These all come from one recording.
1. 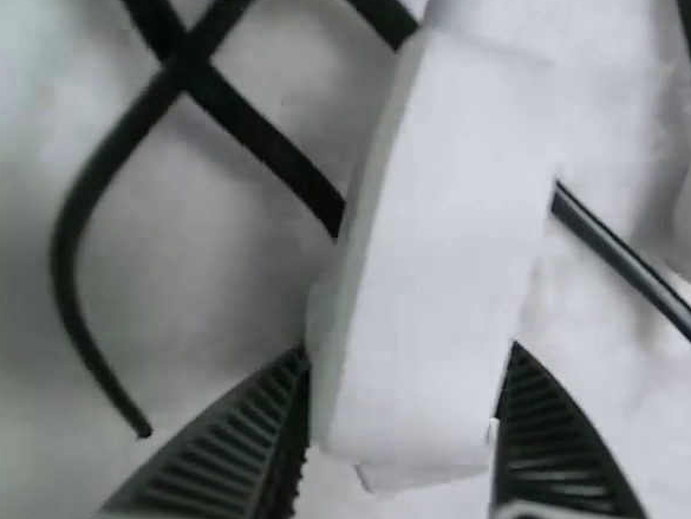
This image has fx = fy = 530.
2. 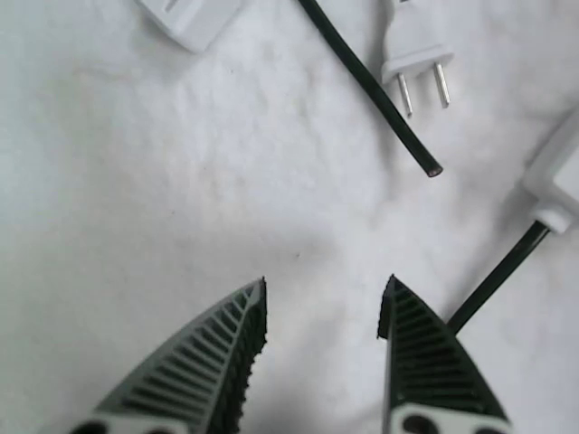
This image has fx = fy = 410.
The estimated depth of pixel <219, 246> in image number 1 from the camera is 10cm.
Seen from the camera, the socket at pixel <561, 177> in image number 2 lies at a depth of 13cm.
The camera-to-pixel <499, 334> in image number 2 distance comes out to 15cm.
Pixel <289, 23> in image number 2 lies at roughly 15cm from the camera.
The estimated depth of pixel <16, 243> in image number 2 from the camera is 18cm.
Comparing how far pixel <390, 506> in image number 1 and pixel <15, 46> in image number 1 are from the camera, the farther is pixel <390, 506> in image number 1.
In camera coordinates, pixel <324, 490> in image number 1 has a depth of 14cm.
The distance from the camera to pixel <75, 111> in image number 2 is 17cm.
